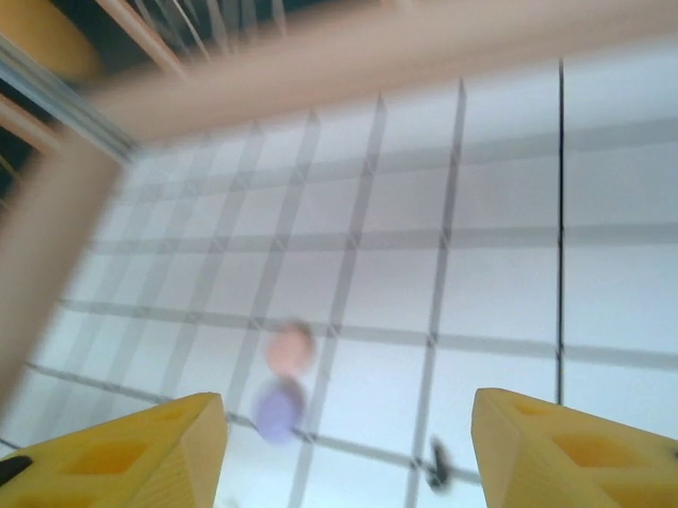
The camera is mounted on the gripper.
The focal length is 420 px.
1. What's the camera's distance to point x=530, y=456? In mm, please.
66 mm
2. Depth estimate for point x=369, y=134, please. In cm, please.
51.4 cm
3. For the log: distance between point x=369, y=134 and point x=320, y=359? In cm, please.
27.8 cm
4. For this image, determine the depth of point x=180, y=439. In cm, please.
7.0 cm
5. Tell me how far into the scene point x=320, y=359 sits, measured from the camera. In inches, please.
16.0 in
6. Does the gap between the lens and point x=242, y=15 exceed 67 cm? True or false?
False
